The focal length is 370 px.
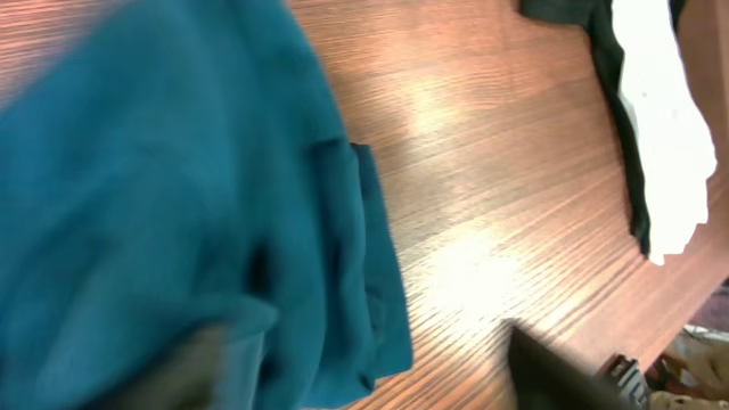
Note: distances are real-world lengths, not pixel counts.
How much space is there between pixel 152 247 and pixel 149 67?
3.78 inches

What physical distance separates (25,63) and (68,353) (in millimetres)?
143

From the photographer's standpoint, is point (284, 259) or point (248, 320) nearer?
point (248, 320)

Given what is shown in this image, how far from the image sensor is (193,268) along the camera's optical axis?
0.206 meters

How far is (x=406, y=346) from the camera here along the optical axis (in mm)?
272

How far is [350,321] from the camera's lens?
0.830ft

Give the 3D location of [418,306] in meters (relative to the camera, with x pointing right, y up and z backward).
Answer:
(0.044, -0.083, -0.304)

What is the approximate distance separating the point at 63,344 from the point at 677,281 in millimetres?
692

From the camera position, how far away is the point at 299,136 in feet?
0.808

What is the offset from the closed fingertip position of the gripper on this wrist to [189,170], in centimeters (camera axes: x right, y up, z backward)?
(-9.5, 5.3, -10.6)

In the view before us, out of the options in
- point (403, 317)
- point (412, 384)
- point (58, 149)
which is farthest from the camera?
point (412, 384)

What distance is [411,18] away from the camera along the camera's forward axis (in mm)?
290

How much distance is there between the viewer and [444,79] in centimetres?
30.8

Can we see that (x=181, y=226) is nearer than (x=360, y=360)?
Yes

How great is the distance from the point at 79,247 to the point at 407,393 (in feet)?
0.828

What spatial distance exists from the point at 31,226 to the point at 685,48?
0.715 metres

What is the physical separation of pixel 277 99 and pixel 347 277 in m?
0.126

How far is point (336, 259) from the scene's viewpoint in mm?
253

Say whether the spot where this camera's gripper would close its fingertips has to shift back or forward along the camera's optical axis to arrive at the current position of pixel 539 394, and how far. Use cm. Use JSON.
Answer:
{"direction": "back", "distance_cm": 2.5}

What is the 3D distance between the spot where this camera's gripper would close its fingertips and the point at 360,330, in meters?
0.167

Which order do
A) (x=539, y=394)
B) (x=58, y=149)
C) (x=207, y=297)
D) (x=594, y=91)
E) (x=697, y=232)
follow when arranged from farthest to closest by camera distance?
1. (x=697, y=232)
2. (x=594, y=91)
3. (x=207, y=297)
4. (x=58, y=149)
5. (x=539, y=394)

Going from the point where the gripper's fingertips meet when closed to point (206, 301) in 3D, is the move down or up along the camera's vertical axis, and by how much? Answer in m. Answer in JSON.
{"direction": "down", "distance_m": 0.020}

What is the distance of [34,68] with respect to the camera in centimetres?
18.3

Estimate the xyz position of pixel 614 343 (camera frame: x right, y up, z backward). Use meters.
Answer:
(0.310, -0.171, -0.455)

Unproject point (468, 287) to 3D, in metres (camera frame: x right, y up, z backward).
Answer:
(0.093, -0.073, -0.331)

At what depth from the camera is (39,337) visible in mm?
171

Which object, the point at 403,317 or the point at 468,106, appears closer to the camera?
the point at 403,317
